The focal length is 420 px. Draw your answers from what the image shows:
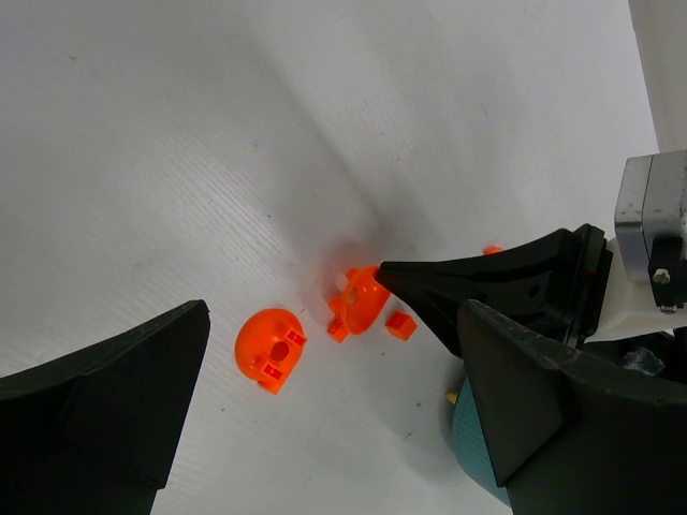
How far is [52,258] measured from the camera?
19.0cm

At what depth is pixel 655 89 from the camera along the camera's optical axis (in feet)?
1.766

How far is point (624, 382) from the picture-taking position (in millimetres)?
73

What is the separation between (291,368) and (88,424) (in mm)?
189

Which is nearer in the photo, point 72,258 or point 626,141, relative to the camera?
point 72,258

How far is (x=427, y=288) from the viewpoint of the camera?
255mm

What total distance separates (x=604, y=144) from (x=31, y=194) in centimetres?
54.3

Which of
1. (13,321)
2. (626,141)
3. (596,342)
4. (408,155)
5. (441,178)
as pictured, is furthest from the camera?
(626,141)

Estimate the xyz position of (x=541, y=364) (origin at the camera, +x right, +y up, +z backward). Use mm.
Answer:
(41, -21, -87)

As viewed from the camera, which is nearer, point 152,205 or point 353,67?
point 152,205

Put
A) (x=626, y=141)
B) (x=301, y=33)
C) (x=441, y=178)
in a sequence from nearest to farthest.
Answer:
(x=301, y=33), (x=441, y=178), (x=626, y=141)

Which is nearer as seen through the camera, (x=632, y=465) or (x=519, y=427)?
(x=632, y=465)

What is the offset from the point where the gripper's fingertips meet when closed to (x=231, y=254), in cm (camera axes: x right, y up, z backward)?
(-6.0, 2.1, -9.1)

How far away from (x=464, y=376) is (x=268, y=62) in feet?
1.017

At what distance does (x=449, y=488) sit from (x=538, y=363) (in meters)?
0.381

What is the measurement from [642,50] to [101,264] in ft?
2.039

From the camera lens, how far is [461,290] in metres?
0.239

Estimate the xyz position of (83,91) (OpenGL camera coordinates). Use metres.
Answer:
(-0.118, 0.077, -0.187)

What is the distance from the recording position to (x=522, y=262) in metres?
0.222

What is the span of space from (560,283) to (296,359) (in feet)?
0.530

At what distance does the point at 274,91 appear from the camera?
0.239 meters

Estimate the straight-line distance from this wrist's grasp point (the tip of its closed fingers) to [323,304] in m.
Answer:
0.135

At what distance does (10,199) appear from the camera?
178 mm

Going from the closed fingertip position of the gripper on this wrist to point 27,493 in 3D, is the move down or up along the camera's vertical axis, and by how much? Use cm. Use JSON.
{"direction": "down", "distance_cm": 2.2}

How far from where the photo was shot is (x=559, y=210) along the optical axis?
0.446 metres

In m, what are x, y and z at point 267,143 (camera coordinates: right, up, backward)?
(-0.045, 0.069, -0.242)

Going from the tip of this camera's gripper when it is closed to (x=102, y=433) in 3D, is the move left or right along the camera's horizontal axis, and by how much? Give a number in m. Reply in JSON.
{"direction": "left", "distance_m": 0.046}
